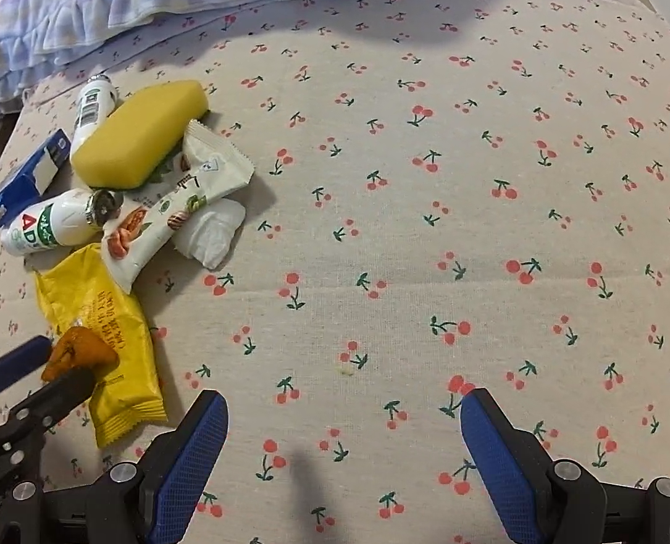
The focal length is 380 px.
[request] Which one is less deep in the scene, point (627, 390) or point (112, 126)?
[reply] point (627, 390)
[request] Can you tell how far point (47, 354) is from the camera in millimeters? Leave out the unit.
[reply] 181
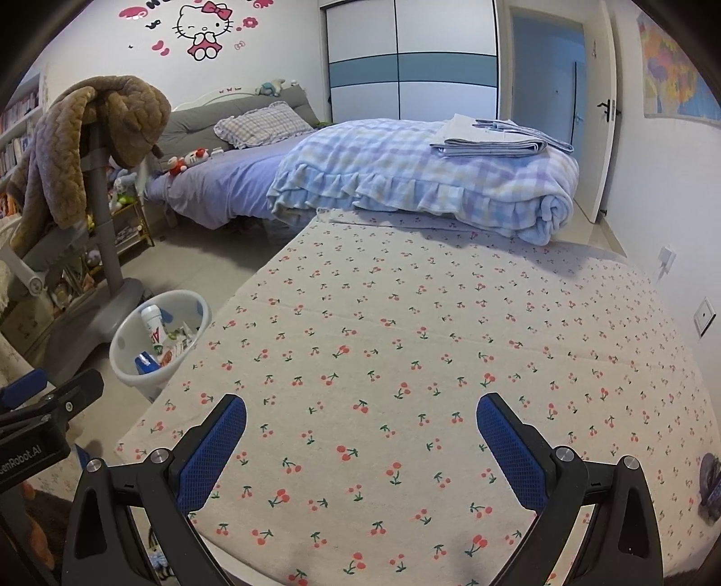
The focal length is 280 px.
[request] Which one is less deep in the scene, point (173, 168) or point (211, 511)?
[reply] point (211, 511)
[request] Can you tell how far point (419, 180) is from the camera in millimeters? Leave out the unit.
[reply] 444
